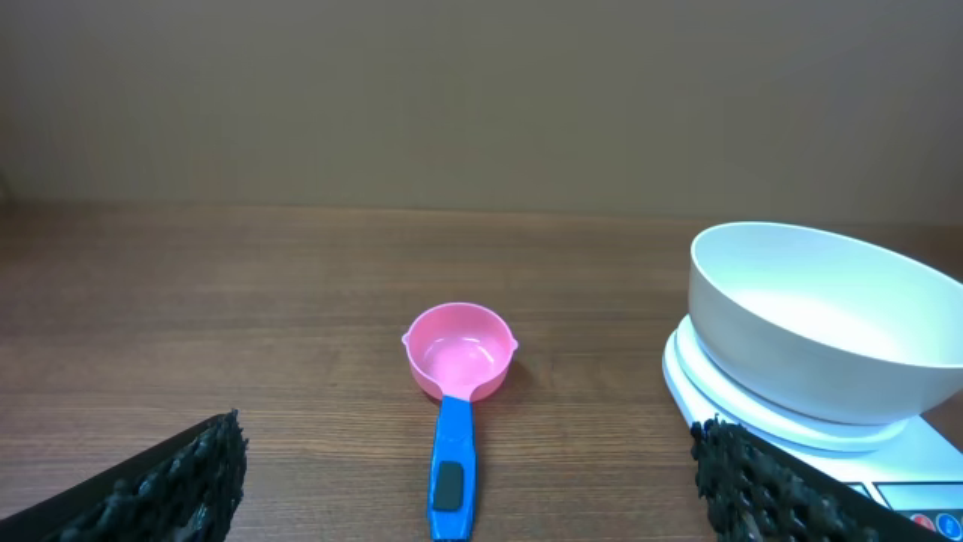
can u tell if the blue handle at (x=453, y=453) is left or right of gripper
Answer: Left
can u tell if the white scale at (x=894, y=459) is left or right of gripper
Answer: Right
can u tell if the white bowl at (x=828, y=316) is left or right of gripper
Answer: Right
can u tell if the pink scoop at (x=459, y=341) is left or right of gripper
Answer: Left
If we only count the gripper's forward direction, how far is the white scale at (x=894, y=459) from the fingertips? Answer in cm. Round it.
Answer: 14 cm
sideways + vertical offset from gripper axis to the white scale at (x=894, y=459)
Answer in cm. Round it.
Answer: 24 cm to the right and 15 cm down
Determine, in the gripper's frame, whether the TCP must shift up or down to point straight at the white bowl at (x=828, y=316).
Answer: Down
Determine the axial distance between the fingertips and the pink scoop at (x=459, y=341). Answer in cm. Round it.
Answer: 24 cm
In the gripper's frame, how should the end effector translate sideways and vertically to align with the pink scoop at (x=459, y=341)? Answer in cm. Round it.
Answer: 2 cm to the left and 14 cm down
